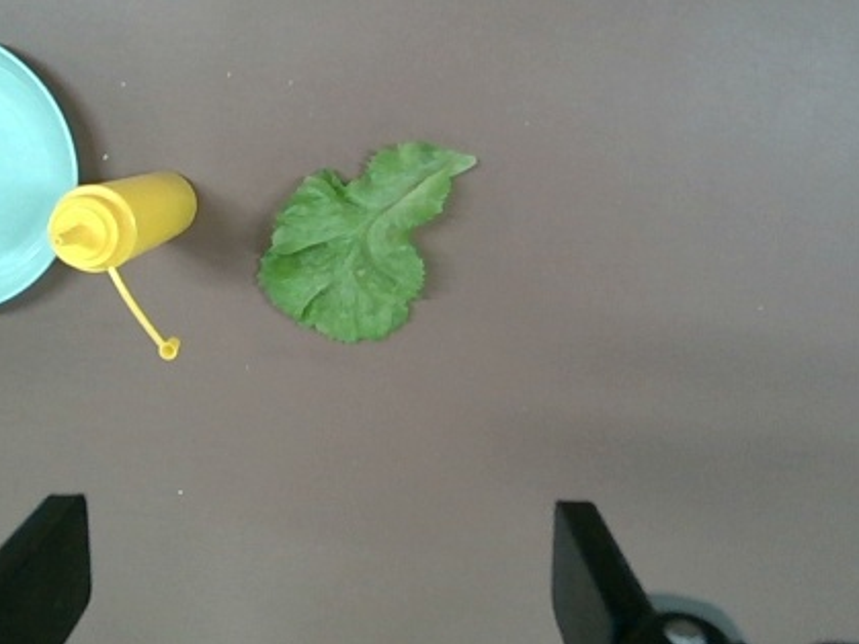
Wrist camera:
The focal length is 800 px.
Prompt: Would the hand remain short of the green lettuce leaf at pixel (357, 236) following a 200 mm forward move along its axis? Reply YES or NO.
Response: YES

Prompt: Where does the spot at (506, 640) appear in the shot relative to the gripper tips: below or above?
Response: The spot at (506, 640) appears below the gripper tips in the shot.

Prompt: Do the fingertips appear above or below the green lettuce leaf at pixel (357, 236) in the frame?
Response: In the frame, the fingertips are below the green lettuce leaf at pixel (357, 236).

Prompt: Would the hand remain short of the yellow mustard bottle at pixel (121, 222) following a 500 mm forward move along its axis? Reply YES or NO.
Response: NO

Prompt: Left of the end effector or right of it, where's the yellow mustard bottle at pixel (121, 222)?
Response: From what I can see, left.

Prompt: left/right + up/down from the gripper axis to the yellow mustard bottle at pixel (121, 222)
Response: The gripper should go 124 mm left and 33 mm up.

